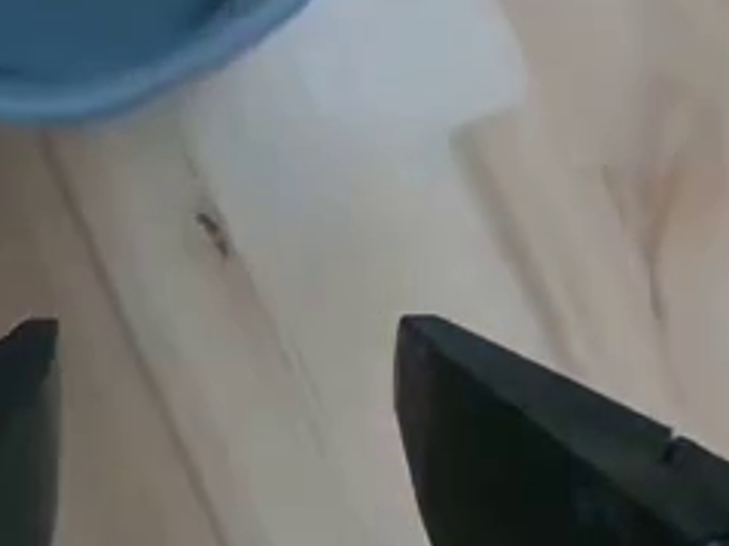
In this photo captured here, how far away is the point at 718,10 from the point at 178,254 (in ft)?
0.41

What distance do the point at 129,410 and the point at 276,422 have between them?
3.1cm

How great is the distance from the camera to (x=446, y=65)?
213 millimetres

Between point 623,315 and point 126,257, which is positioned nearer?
point 126,257

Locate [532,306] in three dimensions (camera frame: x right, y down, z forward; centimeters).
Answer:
(3.3, 0.7, 22.1)

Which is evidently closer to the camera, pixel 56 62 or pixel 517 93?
pixel 56 62

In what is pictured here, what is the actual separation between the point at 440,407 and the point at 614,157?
138 millimetres

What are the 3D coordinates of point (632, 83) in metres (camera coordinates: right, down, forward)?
(0.055, -0.040, 0.222)

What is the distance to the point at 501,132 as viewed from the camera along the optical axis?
21.7 centimetres

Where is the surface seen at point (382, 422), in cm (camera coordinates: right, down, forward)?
(0.3, 3.1, 21.7)

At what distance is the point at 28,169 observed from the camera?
19.6cm

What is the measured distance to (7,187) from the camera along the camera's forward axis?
0.20 m

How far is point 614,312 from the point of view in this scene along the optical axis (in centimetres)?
22.5

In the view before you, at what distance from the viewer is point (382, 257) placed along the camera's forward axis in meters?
0.21

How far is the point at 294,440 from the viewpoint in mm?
213

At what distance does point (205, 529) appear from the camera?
8.28 inches

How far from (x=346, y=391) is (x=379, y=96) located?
0.204 ft

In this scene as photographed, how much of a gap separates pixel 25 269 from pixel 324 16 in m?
0.08

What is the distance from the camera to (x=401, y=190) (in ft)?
0.70

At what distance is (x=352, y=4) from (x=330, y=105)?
2.2 cm
